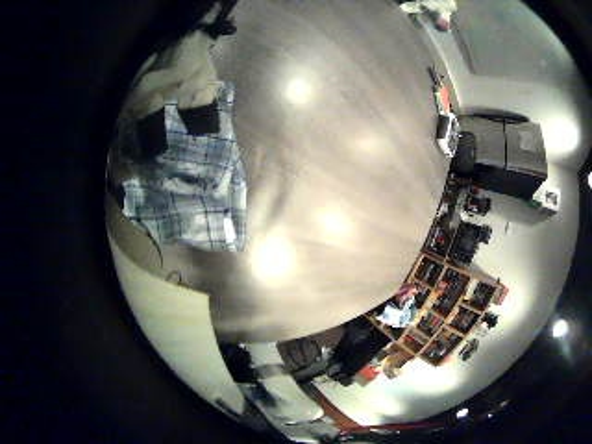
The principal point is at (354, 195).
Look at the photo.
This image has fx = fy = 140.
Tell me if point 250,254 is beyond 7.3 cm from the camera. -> Yes
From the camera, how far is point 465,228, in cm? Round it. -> 156 cm
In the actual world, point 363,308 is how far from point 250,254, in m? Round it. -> 0.43 m
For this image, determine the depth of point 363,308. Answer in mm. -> 406 mm
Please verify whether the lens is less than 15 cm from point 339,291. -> No
